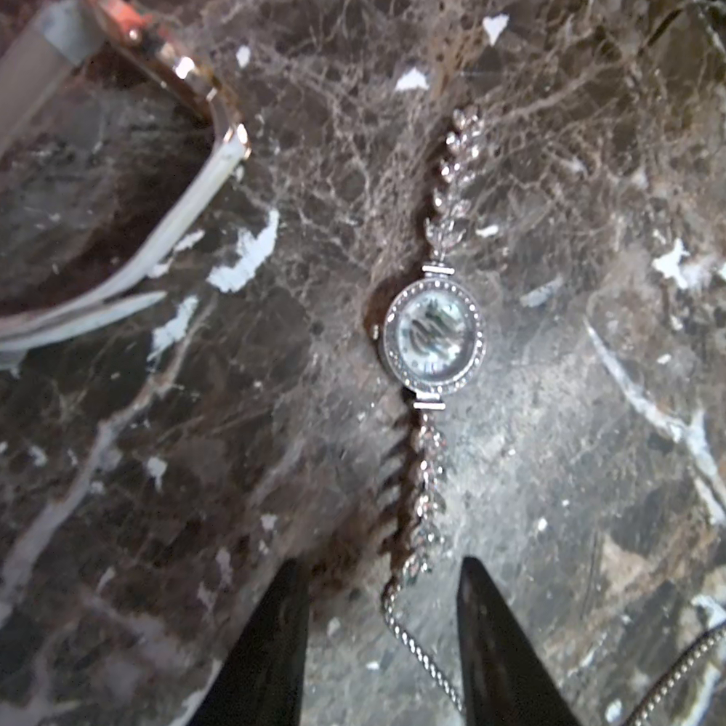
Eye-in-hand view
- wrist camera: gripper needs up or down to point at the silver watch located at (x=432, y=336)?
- up
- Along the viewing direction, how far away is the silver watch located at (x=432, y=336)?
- 12.3 cm
